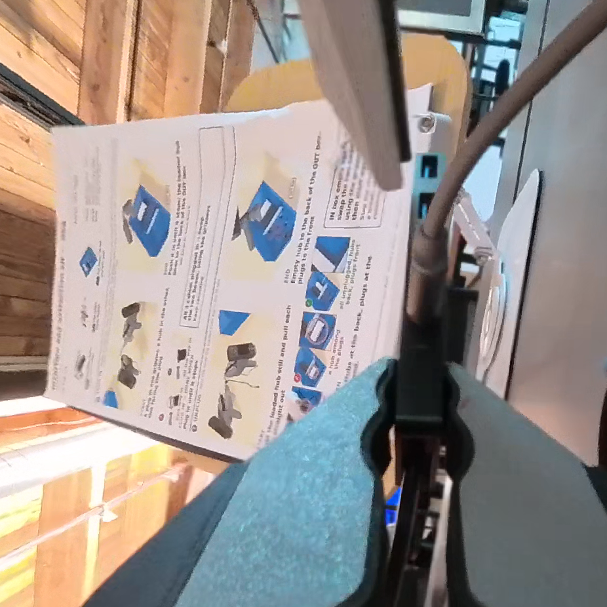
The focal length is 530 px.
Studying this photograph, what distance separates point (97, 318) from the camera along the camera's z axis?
0.602 m

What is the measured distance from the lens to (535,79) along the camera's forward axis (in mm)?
110

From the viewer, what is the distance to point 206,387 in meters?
0.471

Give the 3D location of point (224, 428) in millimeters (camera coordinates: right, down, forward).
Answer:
(-61, 108, 447)

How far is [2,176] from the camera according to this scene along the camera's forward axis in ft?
12.977

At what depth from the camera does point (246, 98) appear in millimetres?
510

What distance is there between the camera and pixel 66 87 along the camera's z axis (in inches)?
177.46

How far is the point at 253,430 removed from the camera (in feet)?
1.396

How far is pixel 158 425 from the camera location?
50.3 centimetres

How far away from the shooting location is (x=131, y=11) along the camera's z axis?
4651 mm
